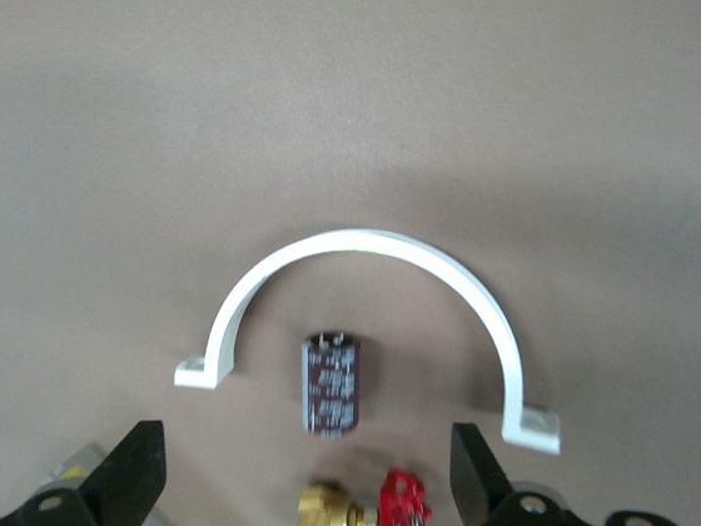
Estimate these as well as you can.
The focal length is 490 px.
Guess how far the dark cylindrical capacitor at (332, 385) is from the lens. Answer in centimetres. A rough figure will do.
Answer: 24 centimetres
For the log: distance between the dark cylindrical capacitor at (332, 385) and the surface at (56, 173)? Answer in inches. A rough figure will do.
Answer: 8 inches
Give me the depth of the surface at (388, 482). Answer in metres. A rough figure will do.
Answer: 0.25 metres
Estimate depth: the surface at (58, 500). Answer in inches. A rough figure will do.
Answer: 4 inches
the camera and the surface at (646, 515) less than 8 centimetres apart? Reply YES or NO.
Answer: NO
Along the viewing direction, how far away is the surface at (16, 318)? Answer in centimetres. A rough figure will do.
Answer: 31 centimetres
